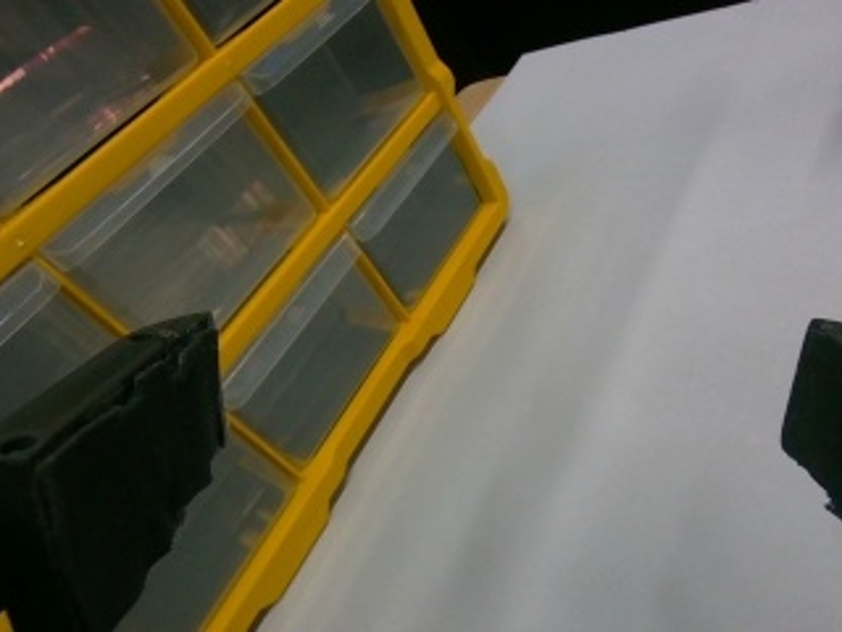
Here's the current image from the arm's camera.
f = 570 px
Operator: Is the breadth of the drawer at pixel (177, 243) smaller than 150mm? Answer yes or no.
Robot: yes
